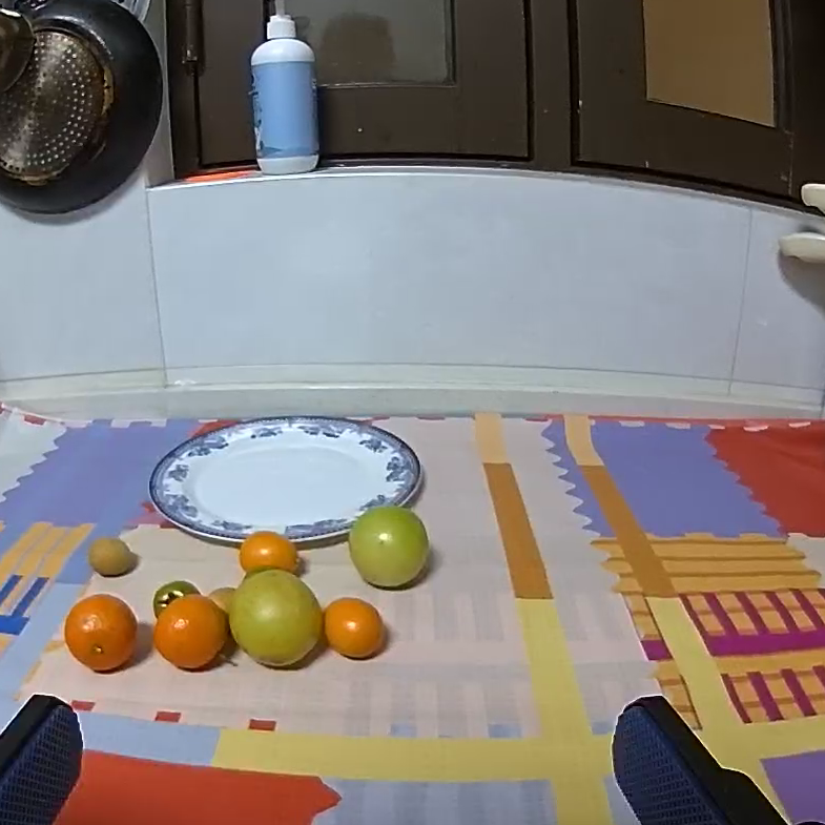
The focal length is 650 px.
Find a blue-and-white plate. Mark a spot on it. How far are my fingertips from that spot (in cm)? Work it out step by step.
Where the fingertips would meet: pixel (353, 684), depth: about 12.9 cm
Blue-and-white plate: pixel (300, 478), depth: about 53.4 cm
Forward = object depth - fingertip depth = 53.4 - 12.9 = 40.5 cm
Right of the fingertips: about -4.1 cm
Down from the fingertips: about -5.9 cm
Total distance = sqrt(forward^2 + right^2 + down^2) = sqrt(40.5^2 + (-4.1)^2 + (-5.9)^2) = 41.1 cm
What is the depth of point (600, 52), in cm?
49.2
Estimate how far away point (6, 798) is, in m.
0.078
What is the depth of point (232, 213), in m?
0.552
